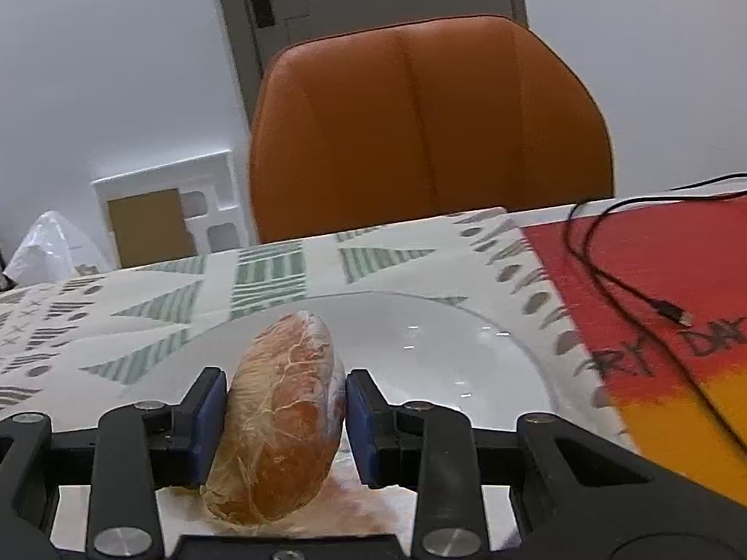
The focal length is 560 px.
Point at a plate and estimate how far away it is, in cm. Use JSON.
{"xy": [459, 352], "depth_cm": 26.9}
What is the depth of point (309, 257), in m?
0.466
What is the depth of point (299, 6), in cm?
151.5
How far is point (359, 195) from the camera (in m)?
0.700
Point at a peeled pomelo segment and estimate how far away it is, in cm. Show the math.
Pixel: (284, 416)
Edges: (228, 407), (339, 437)
Apparent size = √((339 − 228)² + (437 − 407)²) = 115 px
Physical size ≈ 2.5 cm
Depth = focal length × physical size ÷ apparent size = 560 × 2.5 ÷ 115 = 12.2 cm
